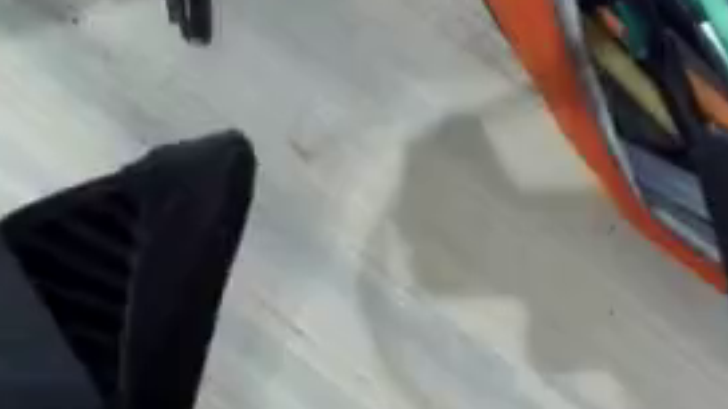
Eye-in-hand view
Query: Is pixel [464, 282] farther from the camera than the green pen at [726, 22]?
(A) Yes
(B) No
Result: (A) Yes
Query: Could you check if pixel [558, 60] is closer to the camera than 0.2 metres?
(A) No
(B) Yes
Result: (A) No
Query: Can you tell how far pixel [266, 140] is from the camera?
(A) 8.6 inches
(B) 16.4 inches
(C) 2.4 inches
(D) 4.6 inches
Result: (B) 16.4 inches
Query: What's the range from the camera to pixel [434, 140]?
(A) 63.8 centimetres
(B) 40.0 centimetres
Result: (B) 40.0 centimetres
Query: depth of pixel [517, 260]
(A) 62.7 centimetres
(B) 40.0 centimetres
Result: (B) 40.0 centimetres
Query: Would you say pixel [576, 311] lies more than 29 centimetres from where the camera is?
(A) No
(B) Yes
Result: (B) Yes
